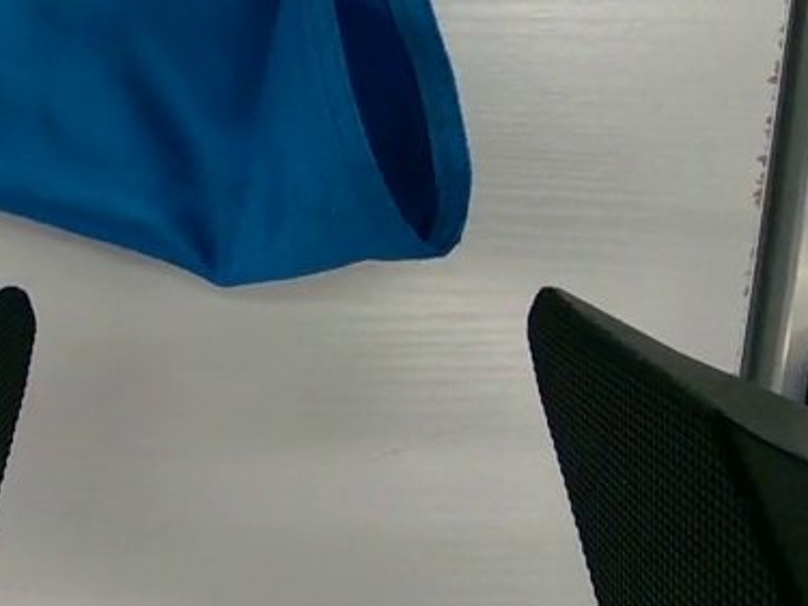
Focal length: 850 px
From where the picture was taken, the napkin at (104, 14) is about 227 millimetres away.
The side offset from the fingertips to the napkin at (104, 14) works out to 48 millimetres left.
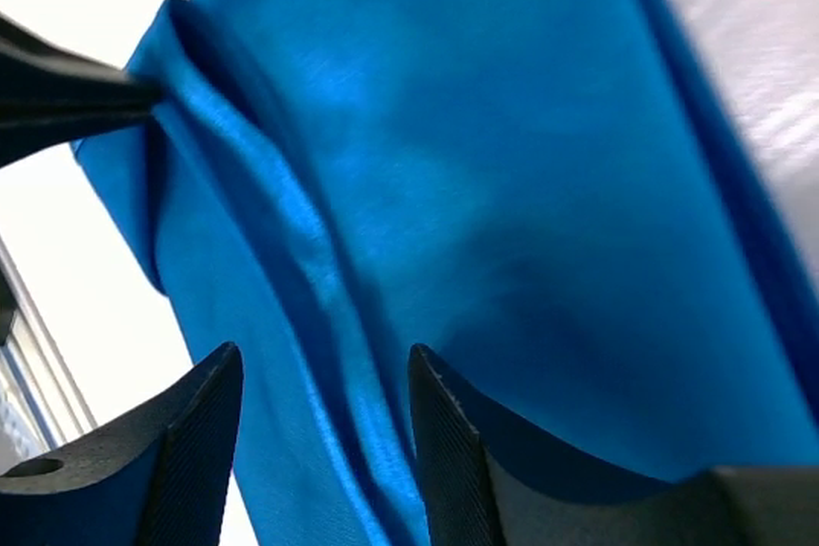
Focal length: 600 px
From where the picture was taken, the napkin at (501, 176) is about 129 millimetres away.
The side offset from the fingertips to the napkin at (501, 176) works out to 39 millimetres right.
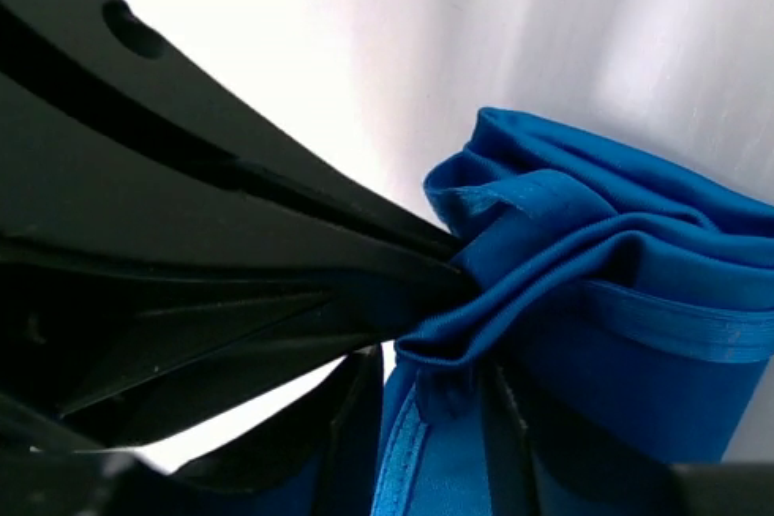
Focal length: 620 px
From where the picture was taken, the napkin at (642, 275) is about 102 millimetres away.
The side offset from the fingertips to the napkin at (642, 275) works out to 36 millimetres right.
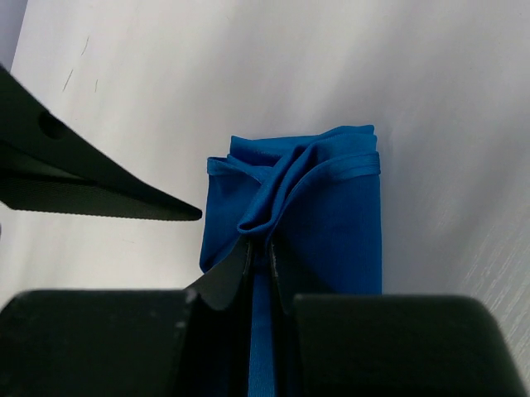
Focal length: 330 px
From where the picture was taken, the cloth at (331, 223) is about 119 millimetres away.
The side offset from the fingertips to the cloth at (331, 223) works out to 27 millimetres right.
